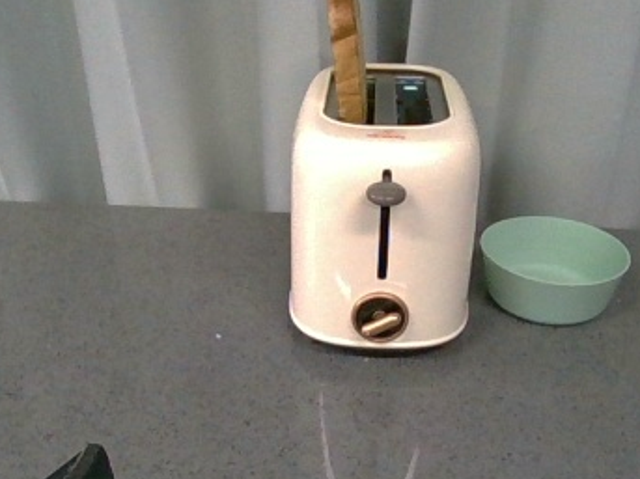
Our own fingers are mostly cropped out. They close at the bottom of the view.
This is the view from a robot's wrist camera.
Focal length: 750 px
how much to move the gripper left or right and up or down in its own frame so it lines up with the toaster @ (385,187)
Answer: It's 2.1 centimetres to the right and 8.9 centimetres down.
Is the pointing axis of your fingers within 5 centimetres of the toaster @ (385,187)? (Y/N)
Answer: N.
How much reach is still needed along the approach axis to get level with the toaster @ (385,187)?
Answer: Around 35.9 centimetres to go.
